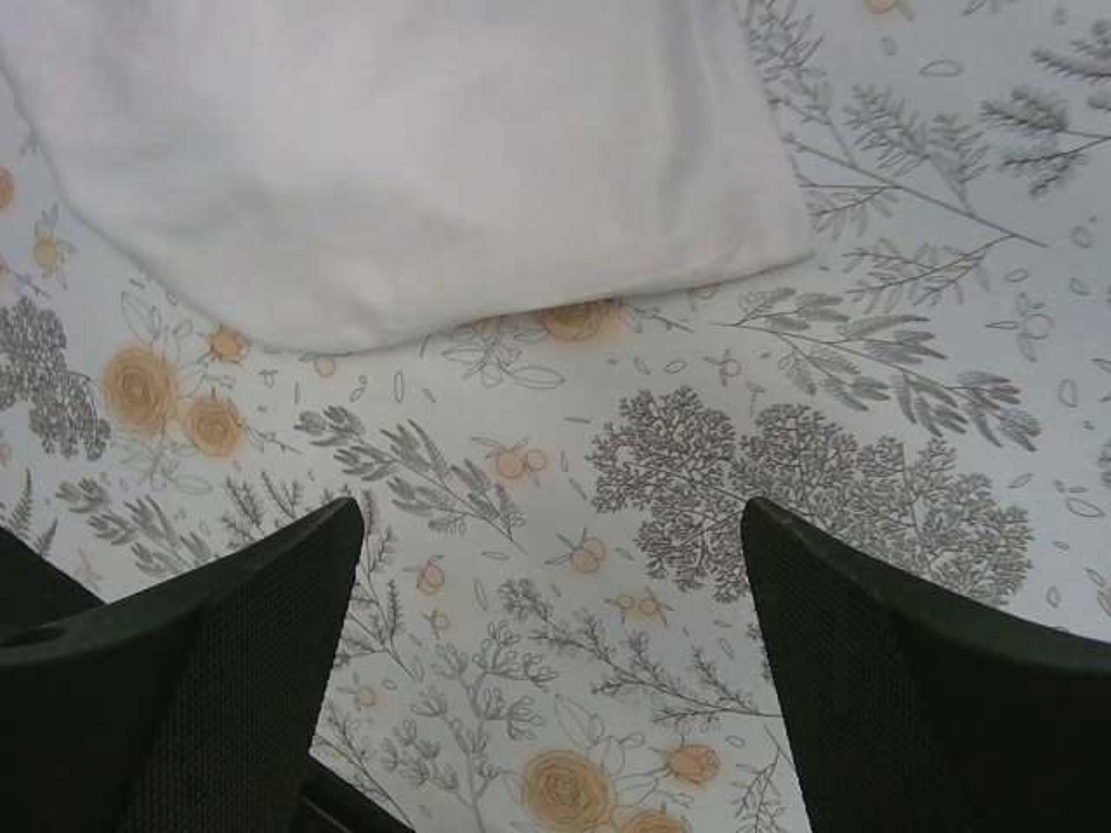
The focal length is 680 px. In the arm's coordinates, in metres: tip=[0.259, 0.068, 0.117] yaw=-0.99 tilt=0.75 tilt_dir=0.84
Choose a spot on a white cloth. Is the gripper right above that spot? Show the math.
White cloth: at (349, 174)
Where the gripper would land: (624, 432)
Offset right in the image ≈ -0.093 m
Offset up in the image ≈ 0.092 m
Image right, in the arm's axes = (cos(yaw), sin(yaw)) = (cos(-0.99), sin(-0.99)) = (0.549, -0.836)
Image up, in the arm's axes = (-sin(yaw), cos(yaw)) = (0.836, 0.549)
Move = offset right * image right + offset up * image up = -0.093 * (0.549, -0.836) + 0.092 * (0.836, 0.549) = (0.026, 0.128) m
Target = tip + move = (0.259, 0.068) + (0.026, 0.128) = (0.285, 0.196) m
Distance to move = sqrt(0.026^2 + 0.128^2) = 0.131 m
Lined up (within 0.02 m)? 0.131 >= 0.02, so no
